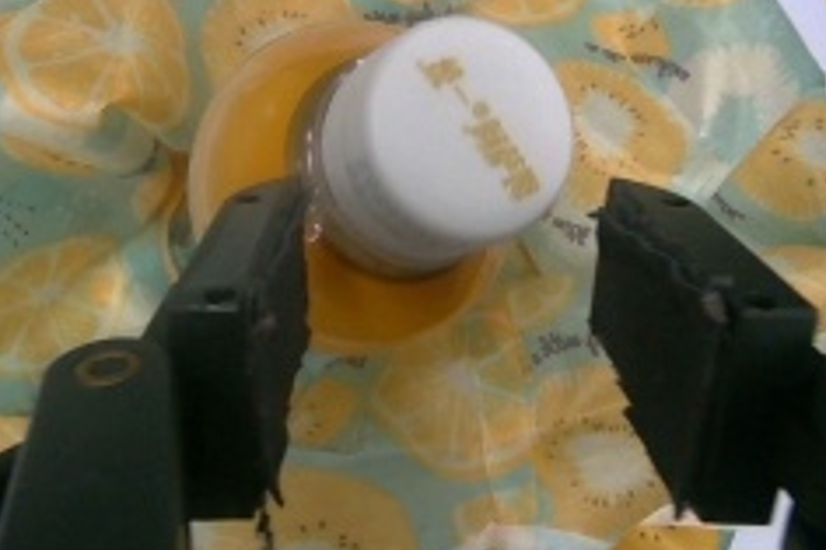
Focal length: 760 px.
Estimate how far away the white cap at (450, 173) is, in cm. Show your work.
Real size ≈ 2.8 cm
Edges: (386, 44), (487, 248)
Size in the image = √((487 − 386)² + (248 − 44)²) = 228 px
Distance = focal length × real size / size in the image = 760 × 2.8 / 228 = 9.3 cm
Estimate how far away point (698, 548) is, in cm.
22.6
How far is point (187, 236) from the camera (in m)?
0.217
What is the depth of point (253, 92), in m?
0.120
